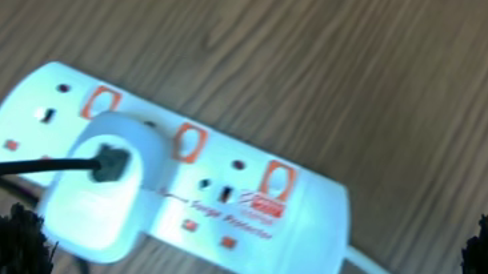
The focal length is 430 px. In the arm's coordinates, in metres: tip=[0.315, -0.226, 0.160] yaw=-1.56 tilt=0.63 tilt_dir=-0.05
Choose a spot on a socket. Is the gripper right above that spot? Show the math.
Socket: pixel (252, 208)
Going straight down, the gripper lands at: (257, 194)
Gap right in the picture ≈ -0.003 m
Gap up in the picture ≈ -0.007 m
Picture right, in the arm's axes = (cos(yaw), sin(yaw)) = (cos(-1.56), sin(-1.56)) = (0.011, -1.000)
Picture up, in the arm's axes = (-sin(yaw), cos(yaw)) = (1.000, 0.011)
Move = gap right · picture right + gap up · picture up = -0.003 · (0.011, -1.000) + (-0.007) · (1.000, 0.011) = (-0.007, 0.003) m
Target = tip + move = (0.315, -0.226) + (-0.007, 0.003) = (0.308, -0.223) m
Distance to move = √((-0.007)² + 0.003²) = 0.008 m
Lined up (within 0.02 m)? 0.008 < 0.02, so yes
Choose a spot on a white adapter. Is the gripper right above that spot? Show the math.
White adapter: pixel (106, 189)
Going straight down, the gripper lands at: (257, 194)
Gap right in the picture ≈ -0.071 m
Gap up in the picture ≈ 0.004 m
Picture right, in the arm's axes = (cos(yaw), sin(yaw)) = (cos(-1.56), sin(-1.56)) = (0.011, -1.000)
Picture up, in the arm's axes = (-sin(yaw), cos(yaw)) = (1.000, 0.011)
Move = gap right · picture right + gap up · picture up = -0.071 · (0.011, -1.000) + 0.004 · (1.000, 0.011) = (0.003, 0.071) m
Target = tip + move = (0.315, -0.226) + (0.003, 0.071) = (0.318, -0.155) m
Distance to move = √(0.003² + 0.071²) = 0.071 m
Lined up (within 0.02 m)? 0.071 ≥ 0.02, so no
